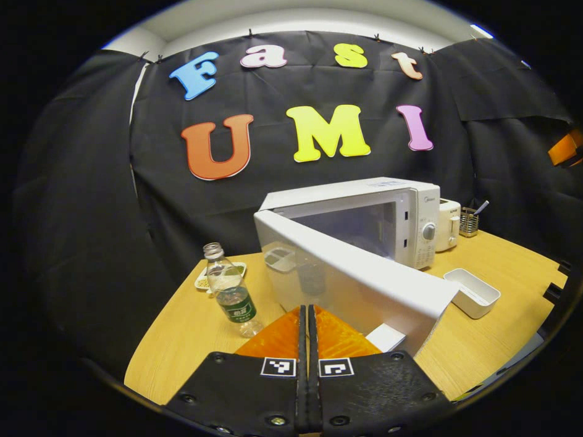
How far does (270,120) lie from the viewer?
697 millimetres

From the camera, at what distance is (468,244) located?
44.3cm

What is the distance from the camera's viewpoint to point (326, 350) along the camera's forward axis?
0.259 ft

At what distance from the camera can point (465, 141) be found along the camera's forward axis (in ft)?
2.16

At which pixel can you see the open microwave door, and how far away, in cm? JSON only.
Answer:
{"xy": [351, 279], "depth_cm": 13.0}

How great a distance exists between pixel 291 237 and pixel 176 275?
77.3 centimetres

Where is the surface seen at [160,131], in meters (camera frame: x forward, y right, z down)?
(0.608, -0.557, -0.404)

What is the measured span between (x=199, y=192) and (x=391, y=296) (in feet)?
2.47

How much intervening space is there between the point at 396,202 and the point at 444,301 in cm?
34.0

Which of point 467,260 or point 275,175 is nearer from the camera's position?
point 467,260

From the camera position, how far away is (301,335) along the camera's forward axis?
0.316ft

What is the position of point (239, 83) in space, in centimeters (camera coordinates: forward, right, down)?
(63.2, -24.3, -65.4)

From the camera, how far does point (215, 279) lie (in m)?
0.26

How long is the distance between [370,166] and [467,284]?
65.4cm

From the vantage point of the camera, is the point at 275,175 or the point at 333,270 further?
the point at 275,175

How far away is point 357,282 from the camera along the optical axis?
0.12 m

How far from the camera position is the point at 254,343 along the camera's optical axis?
8.8 cm

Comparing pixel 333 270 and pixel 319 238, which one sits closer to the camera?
pixel 333 270
